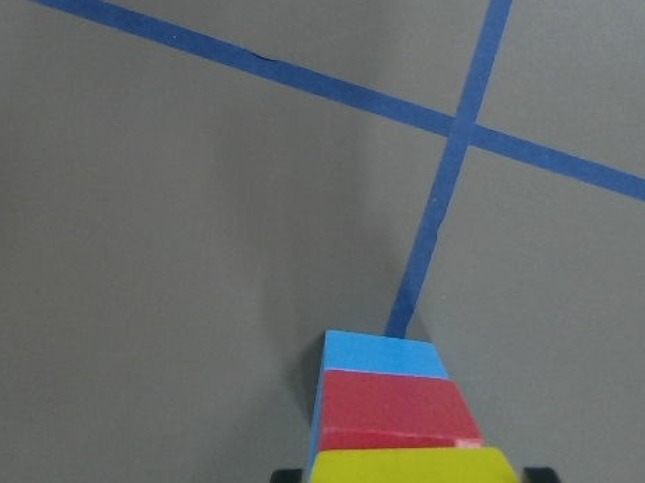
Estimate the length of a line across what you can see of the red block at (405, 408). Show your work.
Physical size ≈ 5.0 cm
Edges: (322, 410), (467, 407)
Size in pixels = √((467 - 322)² + (410 - 407)²) = 145 px
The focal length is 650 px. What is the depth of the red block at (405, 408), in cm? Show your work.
Distance = focal length · physical size / size in pixels = 650 · 5.0 / 145 = 22.4 cm
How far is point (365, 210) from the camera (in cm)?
29.3
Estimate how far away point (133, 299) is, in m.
0.29
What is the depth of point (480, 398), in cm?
29.6
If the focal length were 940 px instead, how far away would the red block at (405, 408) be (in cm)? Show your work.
Distance = focal length · physical size / size in pixels = 940 · 5.0 / 145 = 32.4 cm
